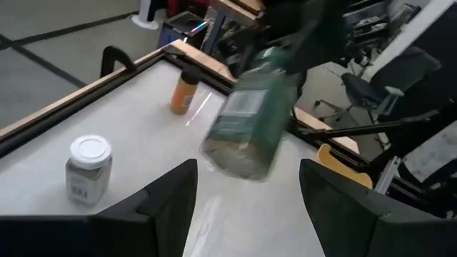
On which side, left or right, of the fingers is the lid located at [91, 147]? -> left
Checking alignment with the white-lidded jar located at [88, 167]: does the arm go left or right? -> left
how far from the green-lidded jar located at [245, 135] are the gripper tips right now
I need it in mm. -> 46 mm
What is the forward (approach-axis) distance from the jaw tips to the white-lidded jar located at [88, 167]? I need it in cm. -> 14.6 cm
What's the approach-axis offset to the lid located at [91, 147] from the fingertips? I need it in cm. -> 16.3 cm
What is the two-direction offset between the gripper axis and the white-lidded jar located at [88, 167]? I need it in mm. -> left by 180 mm; down by 80 mm
